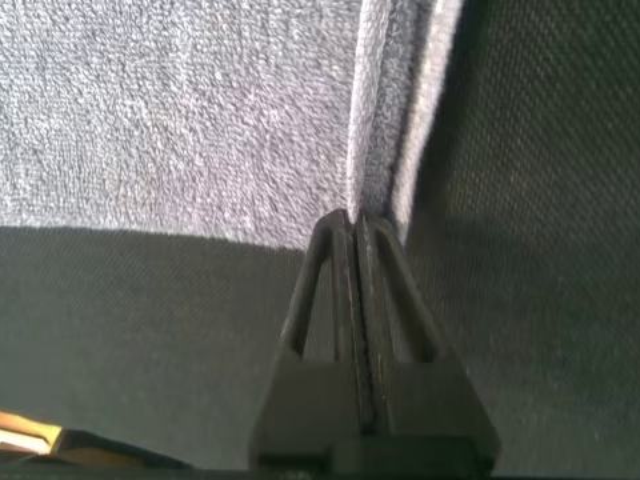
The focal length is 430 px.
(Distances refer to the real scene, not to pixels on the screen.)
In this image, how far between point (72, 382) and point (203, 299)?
0.12 metres

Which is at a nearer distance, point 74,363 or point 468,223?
point 468,223

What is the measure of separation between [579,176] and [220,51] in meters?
0.10

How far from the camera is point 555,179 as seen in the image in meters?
0.11

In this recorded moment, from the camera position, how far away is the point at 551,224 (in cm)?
11.8

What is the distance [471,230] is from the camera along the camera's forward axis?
0.411ft

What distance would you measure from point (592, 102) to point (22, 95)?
0.17m

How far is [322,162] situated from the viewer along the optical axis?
12.6cm

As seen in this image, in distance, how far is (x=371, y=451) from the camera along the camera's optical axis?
65mm

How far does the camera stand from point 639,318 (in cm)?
12.4

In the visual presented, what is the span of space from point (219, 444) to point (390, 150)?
17.2cm

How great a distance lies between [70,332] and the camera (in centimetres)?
20.6

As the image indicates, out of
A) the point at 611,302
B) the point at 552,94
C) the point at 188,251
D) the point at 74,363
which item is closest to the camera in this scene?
the point at 552,94

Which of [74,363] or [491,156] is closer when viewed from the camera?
[491,156]

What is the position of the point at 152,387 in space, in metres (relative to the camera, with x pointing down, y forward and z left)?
(0.071, 0.207, 0.081)

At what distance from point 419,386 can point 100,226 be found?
134 millimetres

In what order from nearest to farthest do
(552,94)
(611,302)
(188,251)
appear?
(552,94), (611,302), (188,251)

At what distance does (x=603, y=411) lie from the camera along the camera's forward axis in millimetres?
143

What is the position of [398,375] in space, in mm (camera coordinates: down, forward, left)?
(25, 79, -14)

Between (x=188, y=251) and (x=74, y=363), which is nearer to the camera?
(x=188, y=251)

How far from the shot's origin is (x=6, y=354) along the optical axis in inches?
9.19

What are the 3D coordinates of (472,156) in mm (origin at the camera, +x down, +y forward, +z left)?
(-22, 115, -40)

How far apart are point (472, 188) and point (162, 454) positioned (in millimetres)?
218
